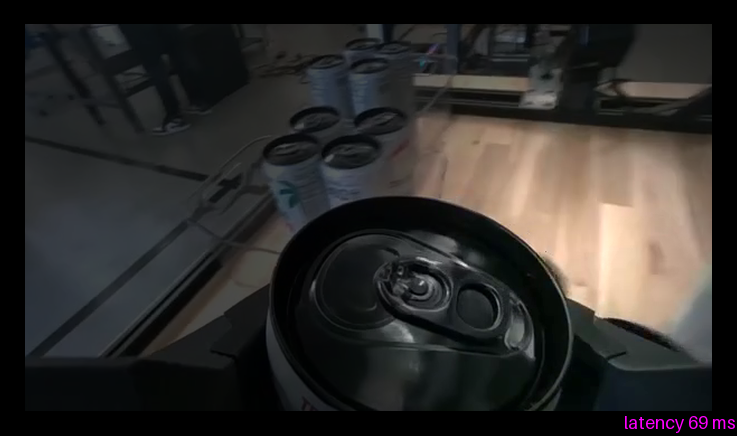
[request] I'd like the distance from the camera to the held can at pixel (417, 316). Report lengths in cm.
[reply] Around 7 cm
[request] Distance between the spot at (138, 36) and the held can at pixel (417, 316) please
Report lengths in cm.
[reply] Around 379 cm
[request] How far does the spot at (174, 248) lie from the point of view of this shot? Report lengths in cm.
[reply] Around 189 cm
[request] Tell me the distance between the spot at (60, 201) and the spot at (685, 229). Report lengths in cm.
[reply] Around 318 cm
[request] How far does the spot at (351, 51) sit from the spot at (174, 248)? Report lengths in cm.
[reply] Around 174 cm
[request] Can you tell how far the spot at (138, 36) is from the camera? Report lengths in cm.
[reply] Around 298 cm
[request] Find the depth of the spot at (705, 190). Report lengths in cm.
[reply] Around 44 cm
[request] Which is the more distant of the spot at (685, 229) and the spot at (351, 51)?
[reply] The spot at (351, 51)
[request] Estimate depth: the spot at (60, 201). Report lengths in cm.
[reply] Around 243 cm
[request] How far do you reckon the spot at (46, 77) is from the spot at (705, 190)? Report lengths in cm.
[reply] Around 479 cm
